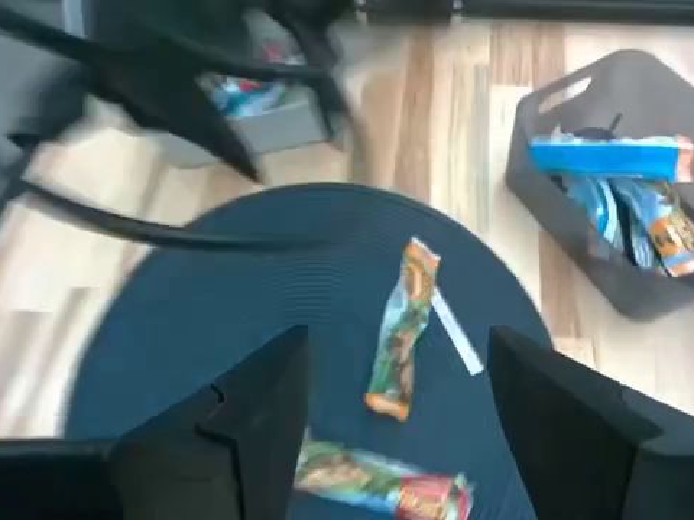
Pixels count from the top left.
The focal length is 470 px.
**What is the Euclidean distance between the grey bin @ column 644, row 188 and the surface at column 493, row 133 in cm? Just the number.**
14.6

**depth from camera for the grey bin @ column 644, row 188
Report lengths in cm. Just the number.**
37.1

**What's the depth of the surface at column 54, row 380 in this frame in cm? Just the number.**
37.5

**From the camera, how far is the surface at column 80, row 117 in cm? Just the number.**
21.1

